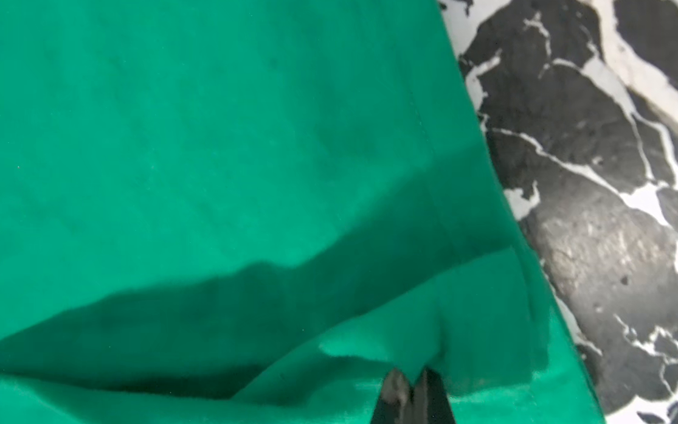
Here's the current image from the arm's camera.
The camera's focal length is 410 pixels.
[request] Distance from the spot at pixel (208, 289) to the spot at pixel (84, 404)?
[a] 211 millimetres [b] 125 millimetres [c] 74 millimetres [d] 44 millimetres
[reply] c
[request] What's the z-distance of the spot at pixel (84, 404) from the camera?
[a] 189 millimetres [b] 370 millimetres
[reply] a
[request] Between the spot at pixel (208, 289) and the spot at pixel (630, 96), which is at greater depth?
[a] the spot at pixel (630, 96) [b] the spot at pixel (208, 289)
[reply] b
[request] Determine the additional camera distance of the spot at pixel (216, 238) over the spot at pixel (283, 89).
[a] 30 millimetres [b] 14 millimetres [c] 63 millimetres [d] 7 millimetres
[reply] a
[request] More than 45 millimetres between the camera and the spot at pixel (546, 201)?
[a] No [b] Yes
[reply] b
